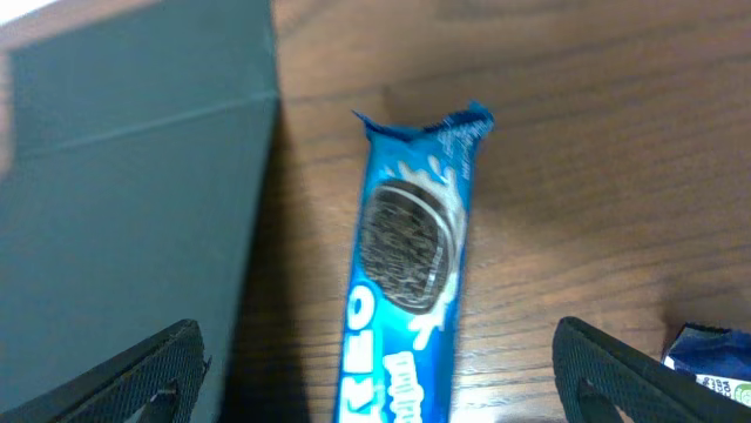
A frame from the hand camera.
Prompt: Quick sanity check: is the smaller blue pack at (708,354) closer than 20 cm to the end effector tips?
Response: Yep

